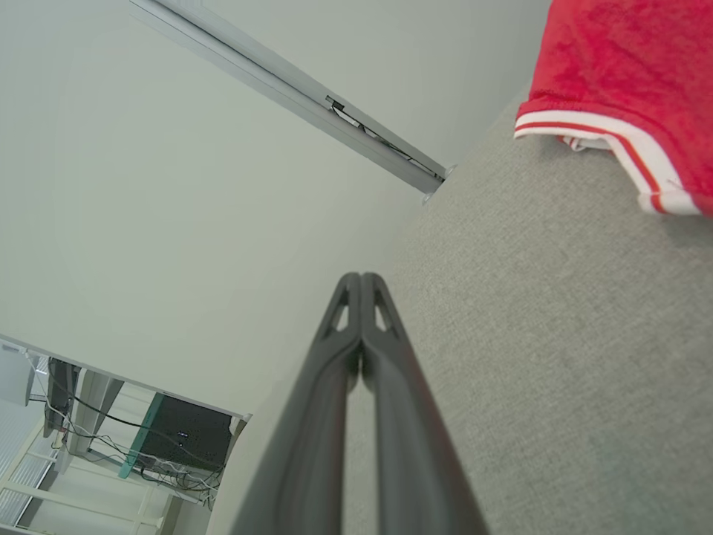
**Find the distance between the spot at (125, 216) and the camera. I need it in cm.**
77.9 cm.

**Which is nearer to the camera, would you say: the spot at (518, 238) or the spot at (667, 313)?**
The spot at (667, 313).

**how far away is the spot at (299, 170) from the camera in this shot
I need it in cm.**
70.7 cm.

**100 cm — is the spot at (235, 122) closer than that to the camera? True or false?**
True.

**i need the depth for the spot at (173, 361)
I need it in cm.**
109.2 cm.

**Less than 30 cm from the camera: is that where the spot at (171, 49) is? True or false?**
False.

